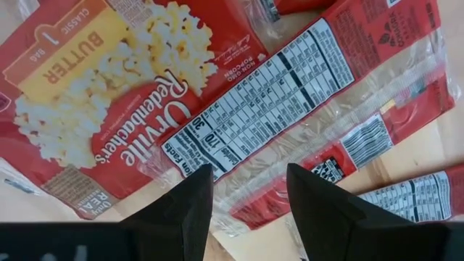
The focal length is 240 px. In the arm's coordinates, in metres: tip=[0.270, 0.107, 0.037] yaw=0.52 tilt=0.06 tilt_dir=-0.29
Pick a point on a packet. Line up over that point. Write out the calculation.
Packet: pixel (424, 199)
Where the gripper would land: (247, 143)
Offset right in the picture ≈ 0.146 m
Offset up in the picture ≈ -0.062 m
Picture right, in the arm's axes = (cos(yaw), sin(yaw)) = (cos(0.52), sin(0.52)) = (0.868, 0.497)
Picture up, in the arm's axes = (-sin(yaw), cos(yaw)) = (-0.497, 0.868)
Move = offset right × picture right + offset up × picture up = 0.146 × (0.868, 0.497) + (-0.062) × (-0.497, 0.868) = (0.158, 0.019) m
New position = tip + move = (0.270, 0.107) + (0.158, 0.019) = (0.428, 0.126) m
Length of the move = √(0.158² + 0.019²) = 0.159 m
Lined up before moving (within 0.02 m)? 0.159 ≥ 0.02, so no
